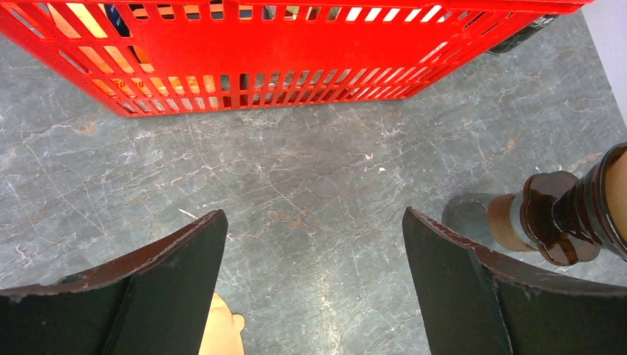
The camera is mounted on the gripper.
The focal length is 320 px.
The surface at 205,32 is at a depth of 8.8 in.
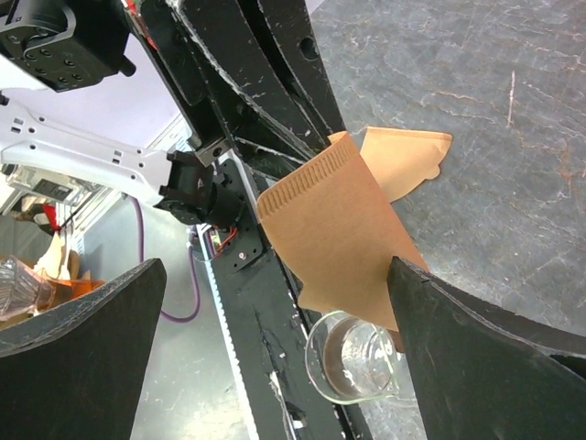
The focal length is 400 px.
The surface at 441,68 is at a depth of 19.5 in.
